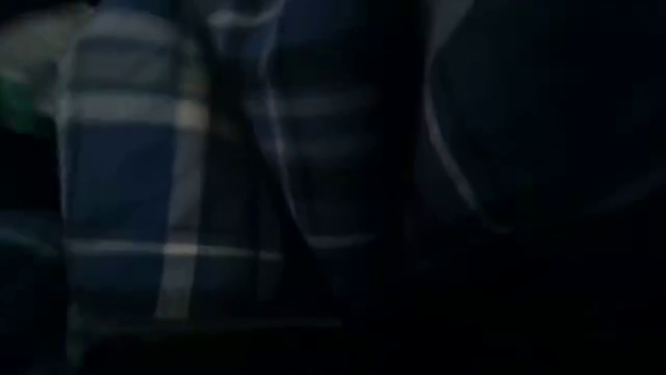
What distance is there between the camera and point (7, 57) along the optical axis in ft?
0.43

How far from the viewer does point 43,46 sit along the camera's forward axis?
5.22 inches

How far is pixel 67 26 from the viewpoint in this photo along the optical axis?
0.13 meters

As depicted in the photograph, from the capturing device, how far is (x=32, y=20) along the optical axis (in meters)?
0.13

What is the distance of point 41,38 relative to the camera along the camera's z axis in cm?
13.1

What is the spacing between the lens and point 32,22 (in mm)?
129
